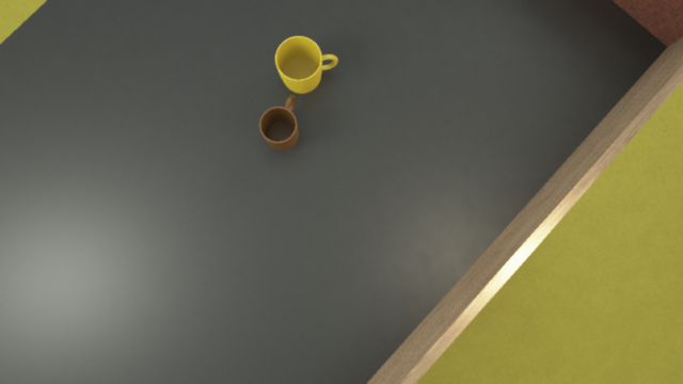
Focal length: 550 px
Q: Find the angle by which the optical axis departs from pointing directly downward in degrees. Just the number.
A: 7
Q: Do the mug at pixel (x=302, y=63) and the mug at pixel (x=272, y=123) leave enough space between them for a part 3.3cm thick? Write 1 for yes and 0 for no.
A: 0
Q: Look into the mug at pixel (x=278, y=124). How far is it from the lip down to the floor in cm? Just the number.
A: 9.2
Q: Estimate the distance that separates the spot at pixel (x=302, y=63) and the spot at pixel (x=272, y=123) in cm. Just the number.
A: 15.7
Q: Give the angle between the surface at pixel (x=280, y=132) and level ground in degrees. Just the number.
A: 0
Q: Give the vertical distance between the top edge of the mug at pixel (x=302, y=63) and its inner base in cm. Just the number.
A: 9.7
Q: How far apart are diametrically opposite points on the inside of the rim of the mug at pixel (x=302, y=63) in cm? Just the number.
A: 9.3
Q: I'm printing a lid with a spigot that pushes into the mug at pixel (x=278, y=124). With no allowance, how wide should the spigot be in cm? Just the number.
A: 7.2
